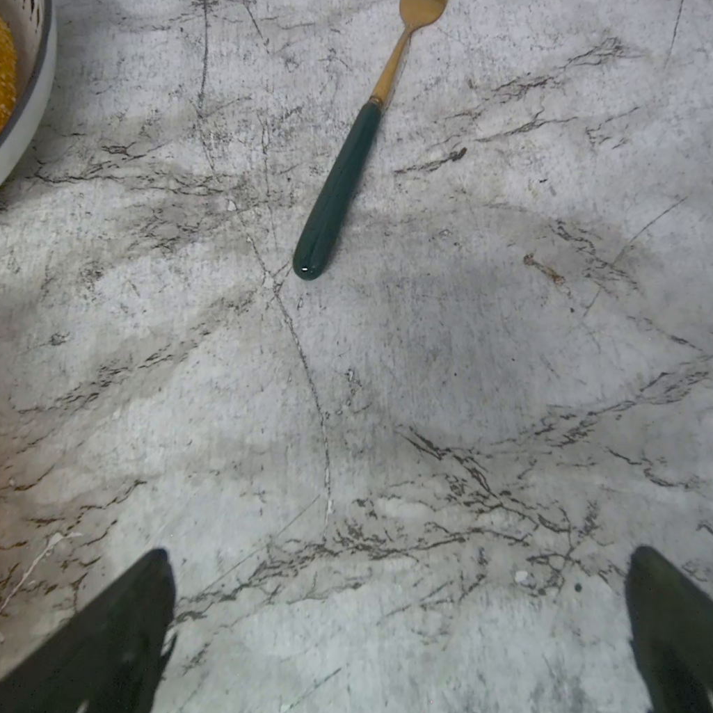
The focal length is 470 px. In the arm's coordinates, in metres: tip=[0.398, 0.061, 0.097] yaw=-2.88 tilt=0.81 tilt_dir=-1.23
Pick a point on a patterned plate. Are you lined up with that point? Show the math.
Patterned plate: at (37, 74)
Going straight down, the gripper lands at: (423, 541)
Offset right in the picture: about -0.165 m
Offset up in the picture: about 0.176 m
Picture right, in the arm's axes = (cos(yaw), sin(yaw)) = (cos(-2.88), sin(-2.88)) = (-0.966, -0.259)
Picture up, in the arm's axes = (-sin(yaw), cos(yaw)) = (0.259, -0.966)
Move = offset right * picture right + offset up * picture up = -0.165 * (-0.966, -0.259) + 0.176 * (0.259, -0.966) = (0.205, -0.127) m
Goal = tip + move = (0.398, 0.061) + (0.205, -0.127) = (0.603, -0.066) m
Length of the move = sqrt(0.205^2 + (-0.127)^2) = 0.241 m
Lined up (within 0.02 m)? 0.241 >= 0.02, so no
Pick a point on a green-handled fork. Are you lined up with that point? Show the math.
Green-handled fork: at (350, 174)
Going straight down, the gripper lands at: (423, 541)
Offset right in the picture: about -0.031 m
Offset up in the picture: about 0.143 m
Picture right, in the arm's axes = (cos(yaw), sin(yaw)) = (cos(-2.88), sin(-2.88)) = (-0.966, -0.259)
Picture up, in the arm's axes = (-sin(yaw), cos(yaw)) = (0.259, -0.966)
Move = offset right * picture right + offset up * picture up = -0.031 * (-0.966, -0.259) + 0.143 * (0.259, -0.966) = (0.067, -0.130) m
Goal = tip + move = (0.398, 0.061) + (0.067, -0.130) = (0.465, -0.069) m
Length of the move = sqrt(0.067^2 + (-0.130)^2) = 0.146 m
Lined up (within 0.02 m)? 0.146 >= 0.02, so no
